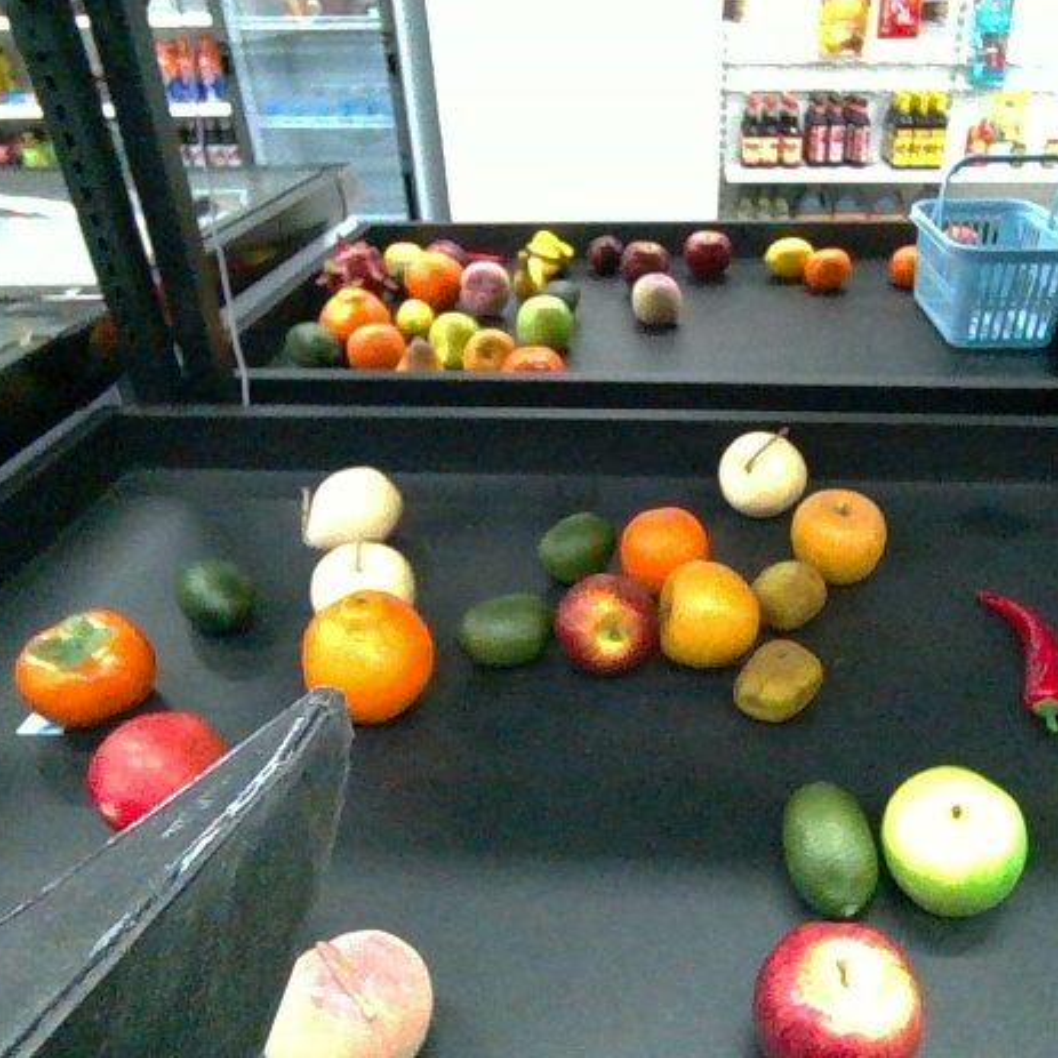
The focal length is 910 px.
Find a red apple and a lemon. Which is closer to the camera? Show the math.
Red apple: at (837, 995), depth ≈ 46.3 cm
Lemon: at (787, 257), depth ≈ 178.4 cm
Comparison: 46.3 < 178.4
Closer: red apple
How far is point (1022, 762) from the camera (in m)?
0.670
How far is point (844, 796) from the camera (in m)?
0.603
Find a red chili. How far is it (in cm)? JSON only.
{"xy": [1047, 691], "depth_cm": 70.6}
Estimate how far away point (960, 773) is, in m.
0.589
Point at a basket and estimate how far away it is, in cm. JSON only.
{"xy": [990, 293], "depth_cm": 142.0}
